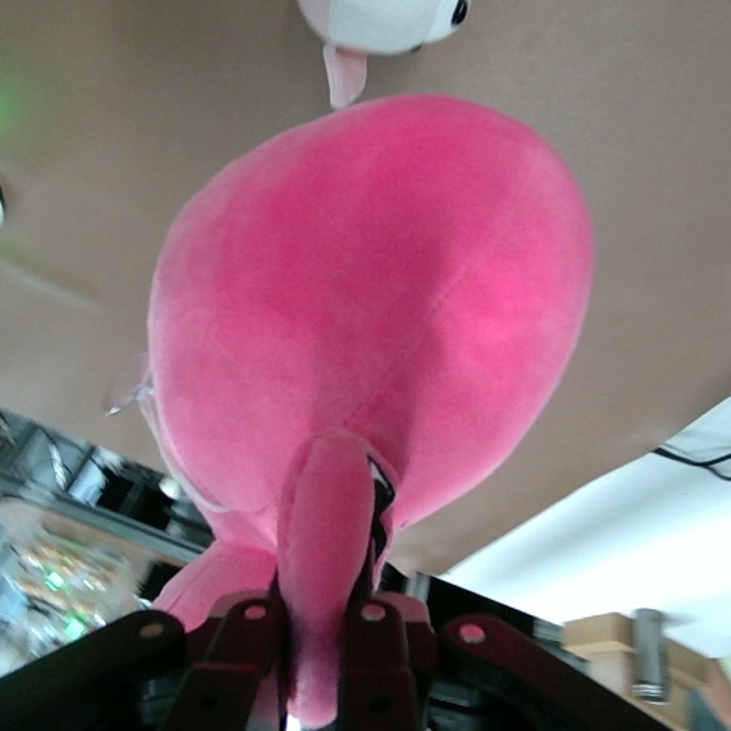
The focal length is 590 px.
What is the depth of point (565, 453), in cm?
87.2
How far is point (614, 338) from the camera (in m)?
0.675
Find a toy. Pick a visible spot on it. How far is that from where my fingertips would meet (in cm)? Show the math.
Where the fingertips would meet: at (328, 595), depth ≈ 16.4 cm
Toy: at (369, 293), depth ≈ 17.9 cm
Ahead = object depth − fingertip depth = 17.9 − 16.4 = 1.5 cm
Right of the fingertips ≈ 1.2 cm
Down from the fingertips ≈ -8.6 cm
Straight-line distance = √(ahead² + right² + down²) = √(1.5² + 1.2² + (-8.6)²) = 8.8 cm
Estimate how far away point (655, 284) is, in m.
0.603
